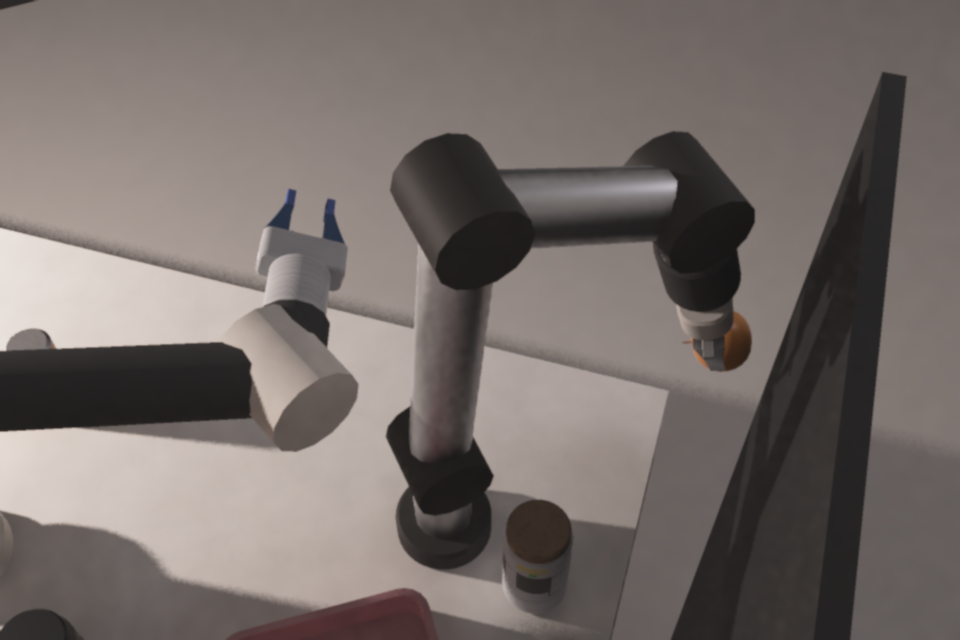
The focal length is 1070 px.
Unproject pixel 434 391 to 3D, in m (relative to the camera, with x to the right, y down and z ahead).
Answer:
(-0.040, 0.064, 0.953)

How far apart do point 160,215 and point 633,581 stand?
4.871 feet

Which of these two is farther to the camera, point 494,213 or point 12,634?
point 12,634

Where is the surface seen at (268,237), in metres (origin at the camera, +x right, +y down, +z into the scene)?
(-0.226, -0.088, 1.143)

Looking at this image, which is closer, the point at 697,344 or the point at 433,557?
the point at 697,344

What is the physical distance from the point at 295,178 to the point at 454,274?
206.9 cm

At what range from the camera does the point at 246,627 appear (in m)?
1.15

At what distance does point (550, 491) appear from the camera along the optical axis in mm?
1247

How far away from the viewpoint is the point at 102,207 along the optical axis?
2732mm

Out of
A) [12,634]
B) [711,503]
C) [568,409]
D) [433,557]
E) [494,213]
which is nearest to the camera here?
[494,213]

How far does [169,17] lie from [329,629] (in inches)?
98.75

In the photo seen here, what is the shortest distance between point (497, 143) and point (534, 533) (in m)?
1.92

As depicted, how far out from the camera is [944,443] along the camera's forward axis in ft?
7.54

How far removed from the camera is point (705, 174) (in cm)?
86.6

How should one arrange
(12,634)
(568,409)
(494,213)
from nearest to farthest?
(494,213), (12,634), (568,409)

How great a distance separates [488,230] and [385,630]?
553 millimetres

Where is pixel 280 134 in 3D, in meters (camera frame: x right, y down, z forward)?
(-0.538, -0.500, 2.887)

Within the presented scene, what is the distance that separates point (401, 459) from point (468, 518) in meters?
0.14

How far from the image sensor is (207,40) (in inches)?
123.04

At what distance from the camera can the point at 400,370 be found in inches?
53.18

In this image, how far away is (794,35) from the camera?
311.6 cm

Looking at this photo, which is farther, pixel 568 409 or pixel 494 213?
pixel 568 409

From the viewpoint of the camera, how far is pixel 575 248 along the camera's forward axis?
8.651 feet
